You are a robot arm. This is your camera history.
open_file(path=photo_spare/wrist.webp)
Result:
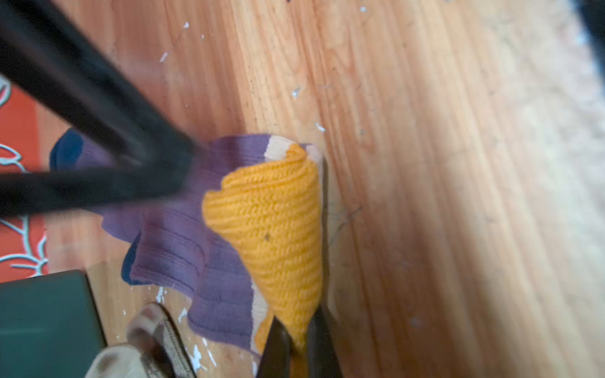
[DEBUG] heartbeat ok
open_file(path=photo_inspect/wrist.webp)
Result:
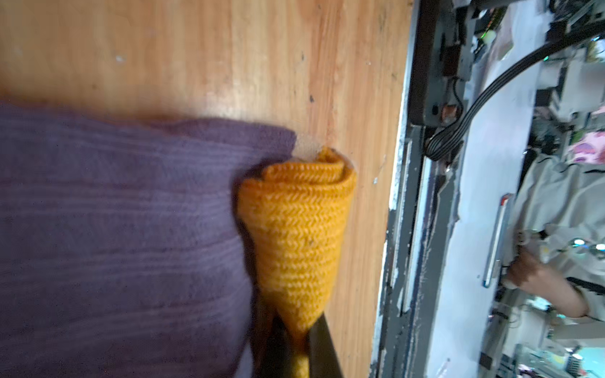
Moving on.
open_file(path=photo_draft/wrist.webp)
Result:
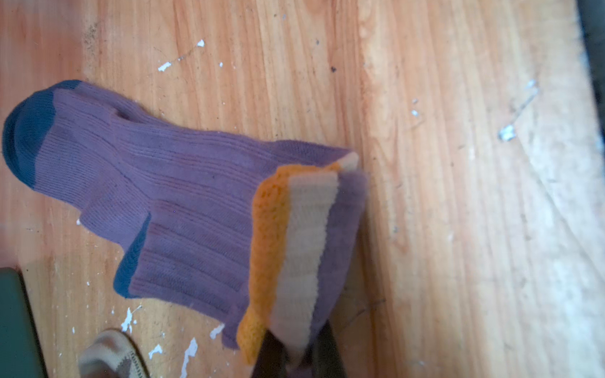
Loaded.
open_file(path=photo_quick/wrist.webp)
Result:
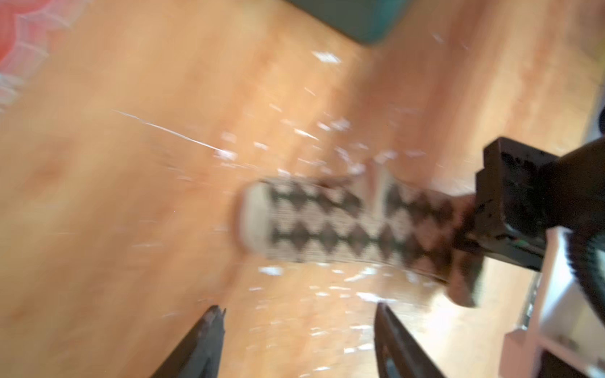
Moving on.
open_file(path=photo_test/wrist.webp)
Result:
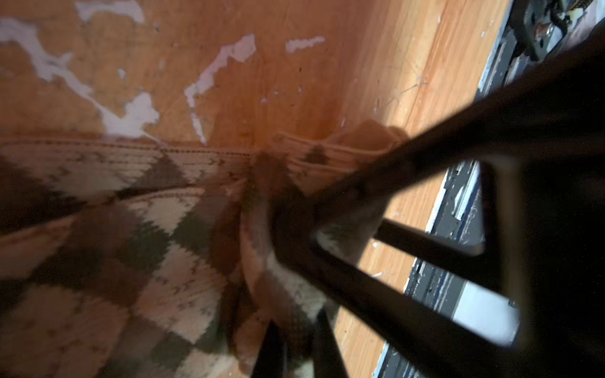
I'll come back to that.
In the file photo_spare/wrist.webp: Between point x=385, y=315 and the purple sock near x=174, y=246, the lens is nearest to point x=385, y=315.
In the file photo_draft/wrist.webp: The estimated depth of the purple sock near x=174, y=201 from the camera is 130 mm.
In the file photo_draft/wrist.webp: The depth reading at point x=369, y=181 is 95 mm.
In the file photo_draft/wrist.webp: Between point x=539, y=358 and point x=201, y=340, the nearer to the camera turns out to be point x=539, y=358.
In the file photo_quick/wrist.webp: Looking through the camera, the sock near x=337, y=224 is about 263 mm away.
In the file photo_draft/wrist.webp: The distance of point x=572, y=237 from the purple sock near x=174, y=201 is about 156 mm.
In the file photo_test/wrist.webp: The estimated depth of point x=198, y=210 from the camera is 85 mm.
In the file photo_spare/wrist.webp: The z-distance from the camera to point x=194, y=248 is 141 mm.
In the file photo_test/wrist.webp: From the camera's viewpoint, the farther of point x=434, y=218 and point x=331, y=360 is point x=434, y=218.
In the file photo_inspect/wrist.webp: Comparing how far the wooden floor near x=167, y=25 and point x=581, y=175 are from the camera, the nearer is the wooden floor near x=167, y=25.
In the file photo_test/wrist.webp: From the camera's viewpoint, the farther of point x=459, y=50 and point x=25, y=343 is point x=459, y=50.
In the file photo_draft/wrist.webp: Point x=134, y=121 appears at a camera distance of 150 mm.
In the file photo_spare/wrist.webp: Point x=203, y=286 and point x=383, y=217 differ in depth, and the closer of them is point x=383, y=217.
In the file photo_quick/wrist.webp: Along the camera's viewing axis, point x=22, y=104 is 338 mm out.
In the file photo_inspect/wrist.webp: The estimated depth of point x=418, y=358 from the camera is 256 mm.
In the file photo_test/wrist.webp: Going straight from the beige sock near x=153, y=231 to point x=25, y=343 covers 40 mm.
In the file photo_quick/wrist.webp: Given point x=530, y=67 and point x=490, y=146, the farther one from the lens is point x=530, y=67.
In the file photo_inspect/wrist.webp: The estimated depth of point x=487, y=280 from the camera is 460 mm.
